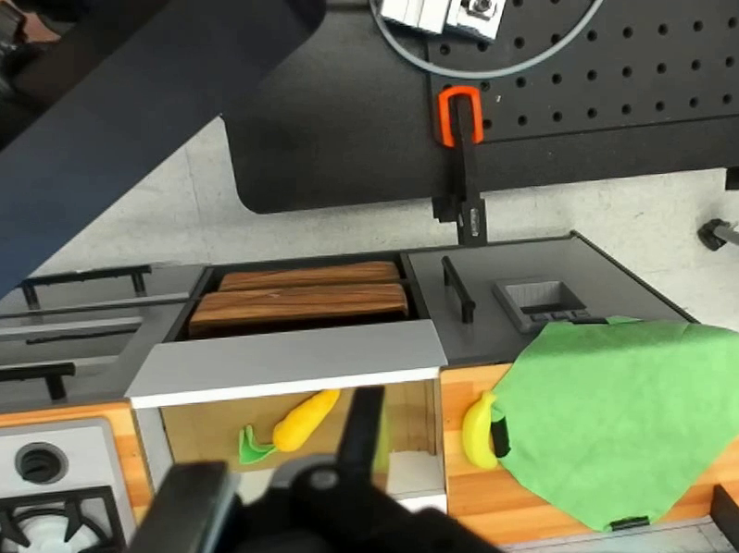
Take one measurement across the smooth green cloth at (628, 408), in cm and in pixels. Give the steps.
True span ≈ 25.0 cm
Edges: (628, 321), (628, 518)
Span in pixels = 518 - 321 = 197 px
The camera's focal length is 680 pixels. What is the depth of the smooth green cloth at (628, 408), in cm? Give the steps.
Depth = focal length × true span / span in pixels = 680 × 25.0 / 197 = 86.3 cm
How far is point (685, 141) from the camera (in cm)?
53.0
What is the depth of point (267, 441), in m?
0.83
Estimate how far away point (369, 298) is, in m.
1.03
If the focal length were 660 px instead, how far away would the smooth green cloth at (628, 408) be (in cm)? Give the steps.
Depth = focal length × true span / span in pixels = 660 × 25.0 / 197 = 83.8 cm
